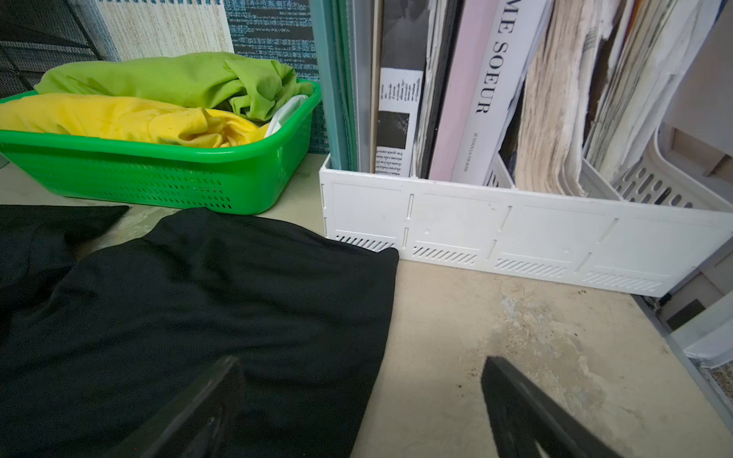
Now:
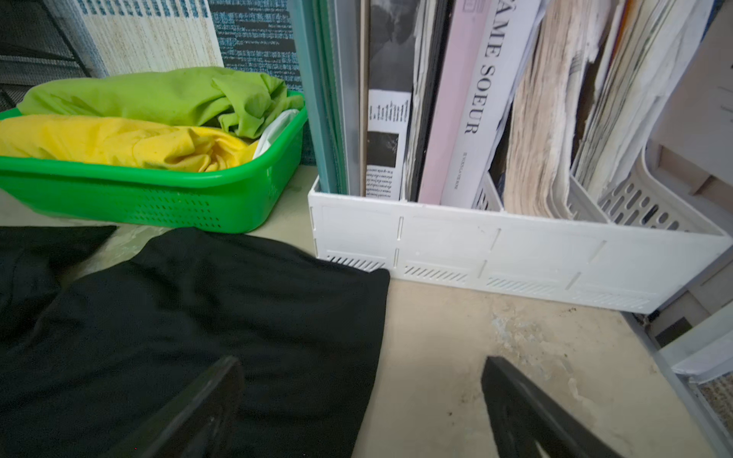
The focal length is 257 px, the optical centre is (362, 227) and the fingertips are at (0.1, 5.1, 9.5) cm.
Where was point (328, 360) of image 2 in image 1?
[337, 333]
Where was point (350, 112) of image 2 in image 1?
[362, 91]
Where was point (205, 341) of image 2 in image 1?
[216, 312]
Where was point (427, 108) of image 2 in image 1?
[439, 83]
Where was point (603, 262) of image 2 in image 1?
[614, 242]
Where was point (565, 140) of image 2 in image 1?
[577, 117]
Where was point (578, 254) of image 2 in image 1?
[589, 233]
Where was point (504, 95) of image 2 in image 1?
[517, 73]
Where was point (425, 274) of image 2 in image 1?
[433, 255]
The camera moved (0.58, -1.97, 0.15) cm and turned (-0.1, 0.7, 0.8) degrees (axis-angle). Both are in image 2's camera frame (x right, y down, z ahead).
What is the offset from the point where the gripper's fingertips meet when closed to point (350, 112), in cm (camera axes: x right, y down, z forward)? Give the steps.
Same point in image 1: (362, 91)
Lens distortion: small
With the camera's turn undone = (362, 91) rotated by (0.1, -0.7, -0.8) degrees = (357, 90)
Parallax in y = 90 - 112 = -22 px
Pixels from centre = 90 - 227 = -137 px
Depth = (focal length * move down - pixels from centre * move ahead) / parallax = (257 * (-1.97) - (-137) * 0.15) / (-22) = (-506.29 - (-20.55)) / (-22) = -485.74 / (-22) = 22.1 cm
Right of the camera: about -1.1 cm
Down from the camera: about -9.2 cm
From the fingertips = (right, down, depth) - fingertips = (-1.1, -9.2, 22.1) - (0.1, 5.1, 9.5) = (-1.2, -14.3, 12.6) cm
Would closing now pinch that exact spot? no
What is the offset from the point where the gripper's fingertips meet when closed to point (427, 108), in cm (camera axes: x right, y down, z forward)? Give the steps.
Same point in image 1: (439, 83)
Lens distortion: small
With the camera's turn undone = (439, 83) rotated by (0.1, -0.7, -0.8) degrees = (434, 82)
Parallax in y = 82 - 108 = -26 px
Pixels from centre = 82 - 227 = -145 px
Depth = (focal length * move down - pixels from centre * move ahead) / parallax = (257 * (-1.97) - (-145) * 0.15) / (-26) = (-506.29 - (-21.75)) / (-26) = -484.54 / (-26) = 18.6 cm
Right of the camera: about 4.7 cm
Down from the camera: about -8.0 cm
From the fingertips = (right, down, depth) - fingertips = (4.7, -8.0, 18.6) - (0.1, 5.1, 9.5) = (4.6, -13.1, 9.1) cm
Would closing now pinch that exact spot? no
